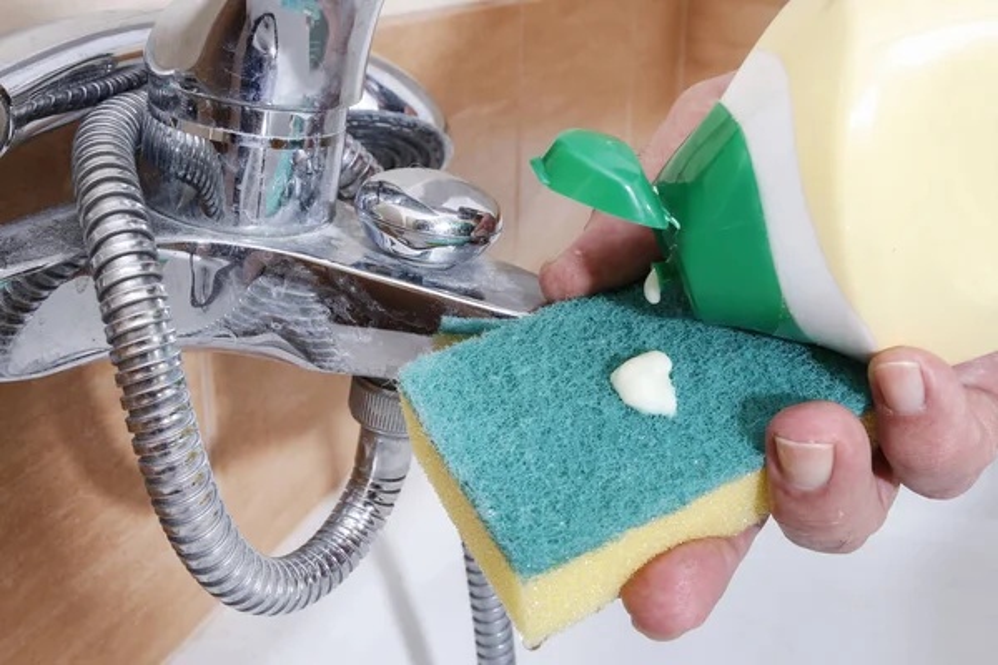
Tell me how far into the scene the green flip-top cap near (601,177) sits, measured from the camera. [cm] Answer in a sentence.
The distance from the camera to the green flip-top cap near (601,177) is 30 cm.
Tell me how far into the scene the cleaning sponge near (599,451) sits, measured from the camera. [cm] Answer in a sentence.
The distance from the camera to the cleaning sponge near (599,451) is 30 cm.
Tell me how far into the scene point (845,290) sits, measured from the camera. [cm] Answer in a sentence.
The distance from the camera to point (845,290) is 30 cm.
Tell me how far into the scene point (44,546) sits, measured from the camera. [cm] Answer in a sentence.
The distance from the camera to point (44,546) is 37 cm.
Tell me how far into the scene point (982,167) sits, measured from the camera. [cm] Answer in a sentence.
The distance from the camera to point (982,167) is 29 cm.
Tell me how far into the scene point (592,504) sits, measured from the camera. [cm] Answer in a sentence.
The distance from the camera to point (592,504) is 29 cm.
